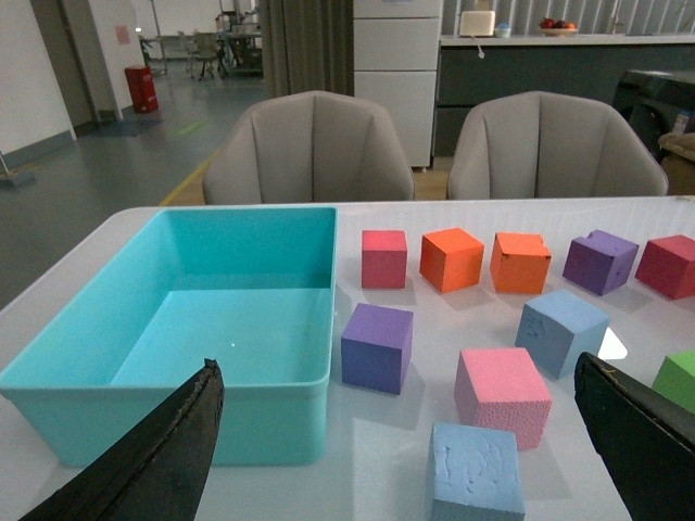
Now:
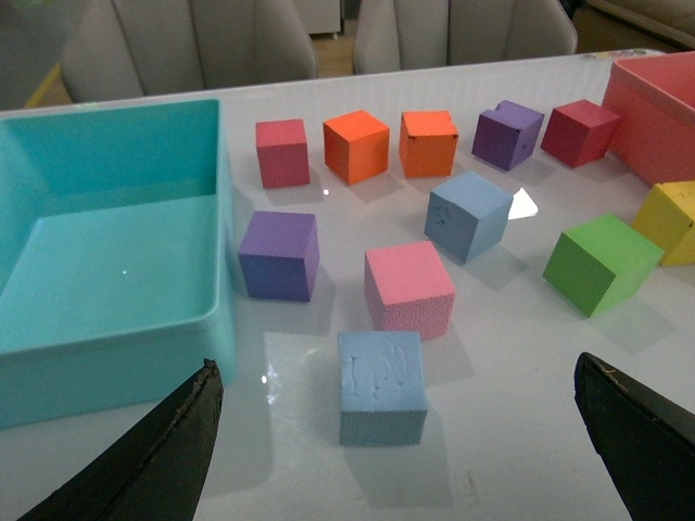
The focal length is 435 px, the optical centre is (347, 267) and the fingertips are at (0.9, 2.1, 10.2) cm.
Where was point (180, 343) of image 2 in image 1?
[276, 407]
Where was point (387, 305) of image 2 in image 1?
[481, 403]
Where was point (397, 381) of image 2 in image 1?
[492, 479]
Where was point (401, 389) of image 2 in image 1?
[496, 487]
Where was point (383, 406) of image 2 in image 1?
[478, 501]
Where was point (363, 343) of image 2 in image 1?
[457, 435]
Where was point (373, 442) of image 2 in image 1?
out of view
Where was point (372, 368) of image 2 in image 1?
[466, 461]
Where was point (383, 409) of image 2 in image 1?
[478, 505]
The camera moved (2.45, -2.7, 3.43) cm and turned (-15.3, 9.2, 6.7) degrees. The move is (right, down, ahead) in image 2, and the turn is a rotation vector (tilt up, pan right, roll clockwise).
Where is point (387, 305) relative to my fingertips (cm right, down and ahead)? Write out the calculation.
Match in image 1: (481, 403)
Lens distortion: small
With the camera's turn undone = (481, 403) rotated by (15.3, -9.2, -6.7) degrees = (411, 269)
Shift in y = 269 - 305 = -36 px
Pixels from centre = 269 - 267 = 2 px
Depth = (focal length * move down - pixels from centre * move ahead) / shift = (435 * (-2.7) - 2 * 3.43) / (-36) = (-1174.5 - 6.86) / (-36) = -1181.36 / (-36) = 32.8 cm
Right of the camera = (x - centre x) * depth / focal length = (387 - 347) * 32.8 / 435 = 3.0 cm
Down from the camera = (y - centre y) * depth / focal length = (305 - 267) * 32.8 / 435 = 2.9 cm
From the fingertips = (right, down, depth) - fingertips = (3.0, 2.9, 32.8) - (0.9, 2.1, 10.2) = (2.1, 0.8, 22.6) cm
Between the fingers? no
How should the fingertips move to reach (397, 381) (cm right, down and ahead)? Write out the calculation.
Match in image 1: (492, 479)
Lens distortion: small
With the camera's turn undone = (492, 479) rotated by (15.3, -9.2, -6.7) degrees = (424, 332)
Shift in y = 332 - 381 = -49 px
Pixels from centre = 332 - 267 = 65 px
Depth = (focal length * move down - pixels from centre * move ahead) / shift = (435 * (-2.7) - 65 * 3.43) / (-49) = (-1174.5 - 222.95) / (-49) = -1397.45 / (-49) = 28.5 cm
Right of the camera = (x - centre x) * depth / focal length = (397 - 347) * 28.5 / 435 = 3.3 cm
Down from the camera = (y - centre y) * depth / focal length = (381 - 267) * 28.5 / 435 = 7.5 cm
From the fingertips = (right, down, depth) - fingertips = (3.3, 7.5, 28.5) - (0.9, 2.1, 10.2) = (2.4, 5.4, 18.3) cm
Between the fingers? no
